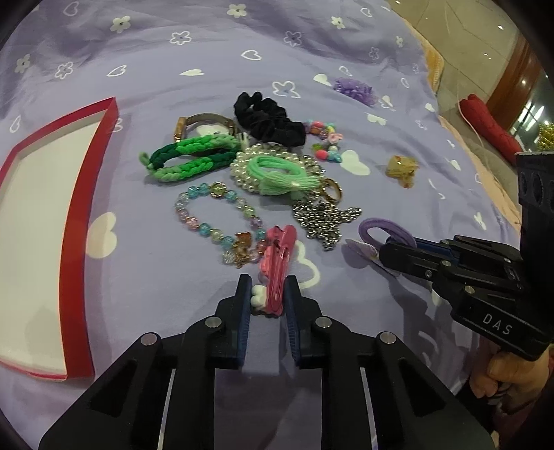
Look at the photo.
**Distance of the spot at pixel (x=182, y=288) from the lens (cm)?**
12 cm.

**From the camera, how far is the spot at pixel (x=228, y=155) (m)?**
0.17 m.

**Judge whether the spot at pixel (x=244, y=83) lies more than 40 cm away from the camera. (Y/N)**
N.

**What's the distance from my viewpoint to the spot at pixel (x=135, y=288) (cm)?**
11 cm.

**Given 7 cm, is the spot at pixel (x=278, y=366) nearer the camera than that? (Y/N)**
N.

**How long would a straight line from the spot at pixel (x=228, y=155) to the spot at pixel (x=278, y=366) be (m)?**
0.16 m.

